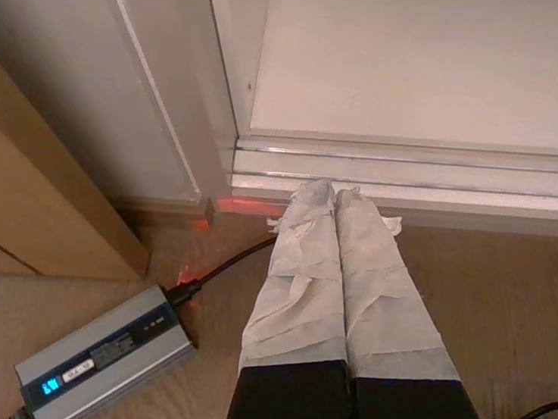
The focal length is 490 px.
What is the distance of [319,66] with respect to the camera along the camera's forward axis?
2.690ft

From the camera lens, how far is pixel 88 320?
2.318 feet

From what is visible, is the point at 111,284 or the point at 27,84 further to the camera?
the point at 111,284

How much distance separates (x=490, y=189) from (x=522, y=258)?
4.71 inches

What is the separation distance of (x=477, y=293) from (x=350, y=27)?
0.491m

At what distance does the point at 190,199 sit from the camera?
2.369 feet

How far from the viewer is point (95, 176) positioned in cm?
66.9

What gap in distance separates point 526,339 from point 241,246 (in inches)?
17.15

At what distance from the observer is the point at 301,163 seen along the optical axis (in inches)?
29.42

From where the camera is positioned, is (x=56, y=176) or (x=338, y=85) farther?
(x=338, y=85)

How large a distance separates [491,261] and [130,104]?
561 millimetres

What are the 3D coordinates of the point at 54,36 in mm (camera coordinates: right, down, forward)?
(-199, -154, 437)

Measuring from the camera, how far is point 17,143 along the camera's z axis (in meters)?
0.399

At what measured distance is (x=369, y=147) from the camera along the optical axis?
75.7 cm

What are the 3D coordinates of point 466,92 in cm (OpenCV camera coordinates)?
(30.2, -19.0, 79.2)

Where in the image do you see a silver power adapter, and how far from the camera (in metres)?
[103,358], 0.640 metres

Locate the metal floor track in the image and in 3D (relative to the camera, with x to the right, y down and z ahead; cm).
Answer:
(478,175), at (30.0, -5.2, 73.5)

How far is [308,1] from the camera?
88.8 centimetres

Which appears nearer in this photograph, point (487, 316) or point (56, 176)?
point (56, 176)
